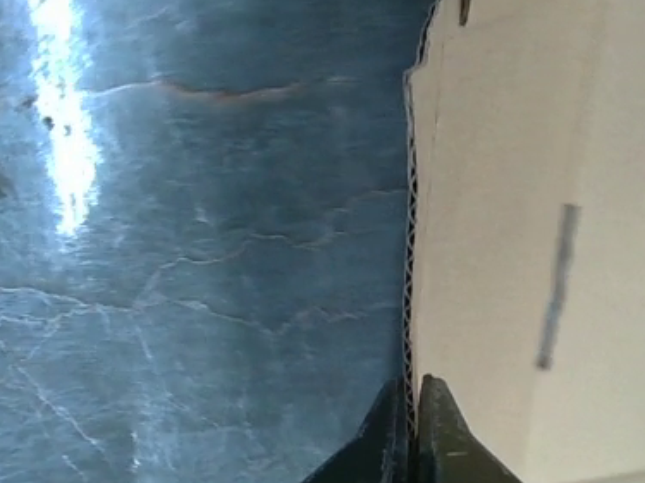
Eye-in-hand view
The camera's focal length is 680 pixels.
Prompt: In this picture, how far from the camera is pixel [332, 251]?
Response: Roughly 190 mm.

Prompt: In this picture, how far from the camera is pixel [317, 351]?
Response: Roughly 203 mm.

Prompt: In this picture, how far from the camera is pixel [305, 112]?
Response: Roughly 173 mm.

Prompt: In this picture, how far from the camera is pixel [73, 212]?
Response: Roughly 175 mm.

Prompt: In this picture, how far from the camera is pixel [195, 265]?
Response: Roughly 186 mm.

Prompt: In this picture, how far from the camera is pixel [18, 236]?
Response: Roughly 175 mm.

